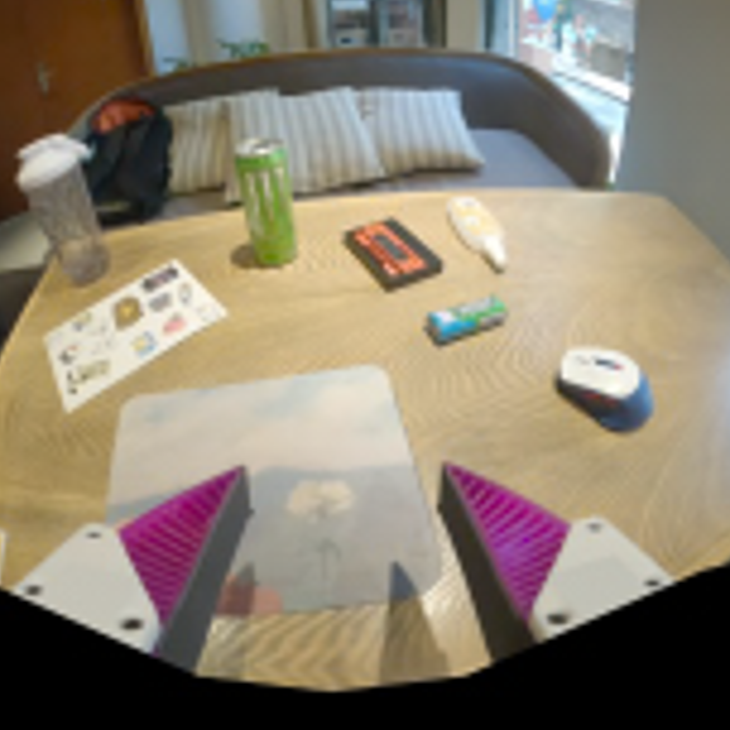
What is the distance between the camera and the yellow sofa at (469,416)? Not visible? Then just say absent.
absent
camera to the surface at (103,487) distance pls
Looks like 0.313 m.
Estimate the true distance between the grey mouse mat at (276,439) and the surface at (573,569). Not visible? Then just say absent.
Looks like 0.296 m.
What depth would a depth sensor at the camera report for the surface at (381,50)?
That's 1.197 m.
